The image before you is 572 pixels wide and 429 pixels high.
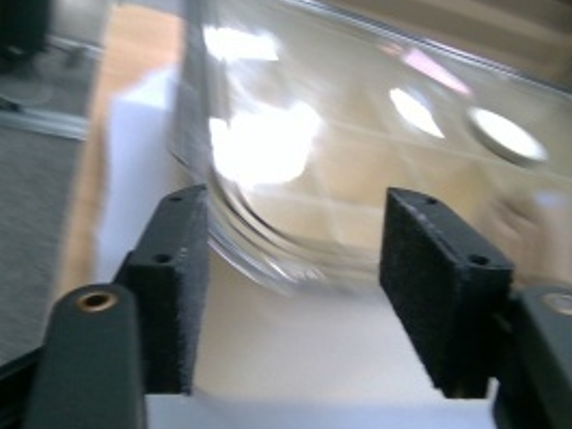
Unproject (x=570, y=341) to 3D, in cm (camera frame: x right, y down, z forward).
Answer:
(3.8, 1.7, 6.5)

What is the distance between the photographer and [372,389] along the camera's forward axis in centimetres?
19.1

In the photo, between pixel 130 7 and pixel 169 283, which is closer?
pixel 169 283

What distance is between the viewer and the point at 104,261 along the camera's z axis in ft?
0.621

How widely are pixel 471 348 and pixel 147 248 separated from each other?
0.058 m

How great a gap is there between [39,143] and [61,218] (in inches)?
10.42

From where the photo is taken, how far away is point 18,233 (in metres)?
0.947

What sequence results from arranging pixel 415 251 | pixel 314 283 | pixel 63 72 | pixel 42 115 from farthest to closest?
pixel 63 72, pixel 42 115, pixel 314 283, pixel 415 251

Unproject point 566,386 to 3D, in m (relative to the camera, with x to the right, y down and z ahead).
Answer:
(0.034, 0.021, 0.059)

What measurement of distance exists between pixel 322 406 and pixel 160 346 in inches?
4.69

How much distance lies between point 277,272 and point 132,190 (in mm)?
132

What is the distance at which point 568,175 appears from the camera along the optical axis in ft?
0.836

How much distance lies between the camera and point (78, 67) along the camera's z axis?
1.440 metres

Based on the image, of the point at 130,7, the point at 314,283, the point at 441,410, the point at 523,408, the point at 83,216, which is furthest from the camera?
the point at 130,7

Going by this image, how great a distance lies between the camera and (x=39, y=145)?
1148 millimetres

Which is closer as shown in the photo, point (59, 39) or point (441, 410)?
point (441, 410)

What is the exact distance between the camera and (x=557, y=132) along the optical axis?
0.946 feet

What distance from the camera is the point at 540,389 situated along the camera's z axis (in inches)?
2.55

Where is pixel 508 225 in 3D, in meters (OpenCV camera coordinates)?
(0.093, 0.005, 0.205)

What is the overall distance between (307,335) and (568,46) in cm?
201.8

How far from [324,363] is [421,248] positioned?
0.107 meters

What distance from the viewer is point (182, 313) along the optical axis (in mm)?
79
